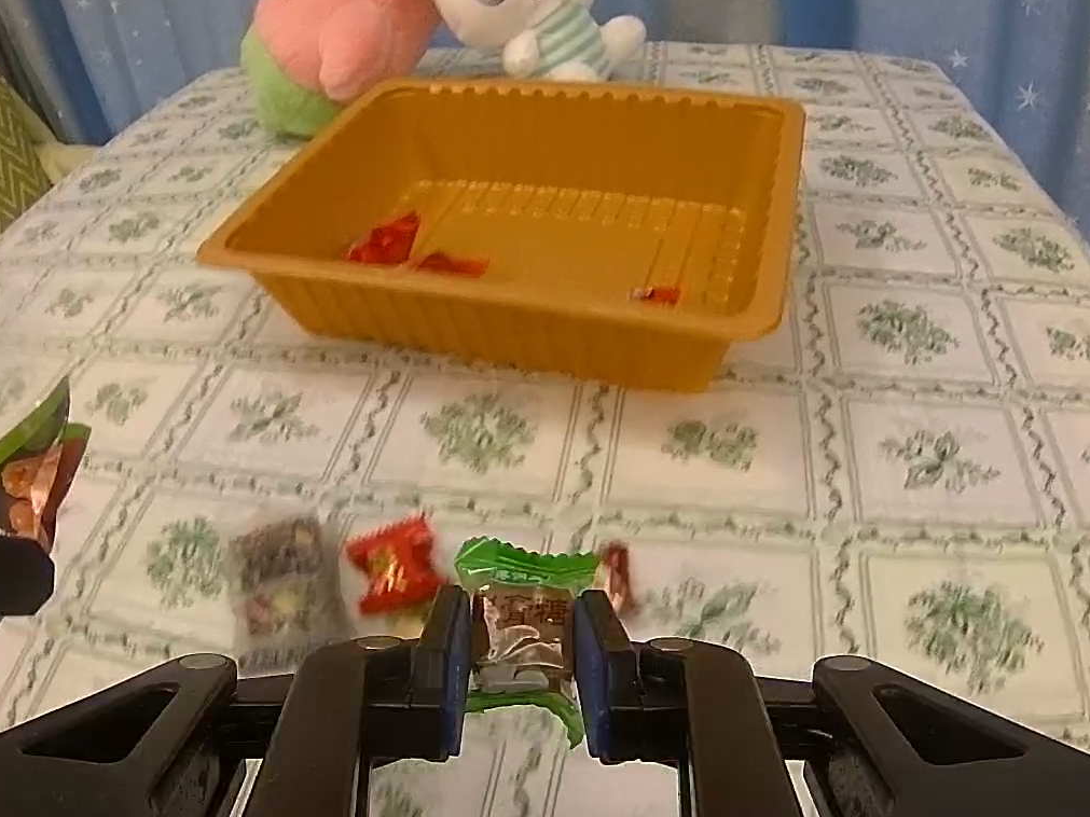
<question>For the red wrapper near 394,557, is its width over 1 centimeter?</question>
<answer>Yes</answer>
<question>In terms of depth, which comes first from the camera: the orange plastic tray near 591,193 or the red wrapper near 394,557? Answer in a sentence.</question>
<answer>In the comparison between the orange plastic tray near 591,193 and the red wrapper near 394,557, the closer to the camera is the red wrapper.</answer>
